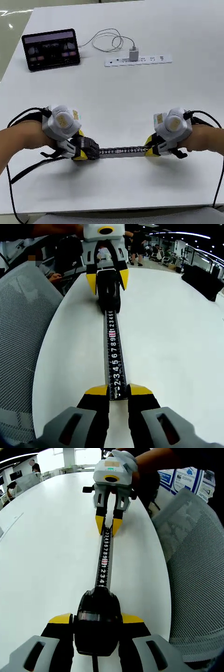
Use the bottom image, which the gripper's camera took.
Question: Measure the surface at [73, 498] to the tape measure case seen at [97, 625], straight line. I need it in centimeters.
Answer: 49.1

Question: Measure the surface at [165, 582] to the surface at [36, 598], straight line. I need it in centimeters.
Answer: 27.6

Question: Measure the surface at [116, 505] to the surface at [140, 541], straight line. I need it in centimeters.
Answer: 11.2

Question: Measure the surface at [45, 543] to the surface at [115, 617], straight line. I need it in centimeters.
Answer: 24.1

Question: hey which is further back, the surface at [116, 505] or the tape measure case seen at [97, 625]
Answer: surface at [116, 505]

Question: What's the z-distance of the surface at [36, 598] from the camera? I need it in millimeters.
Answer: 141

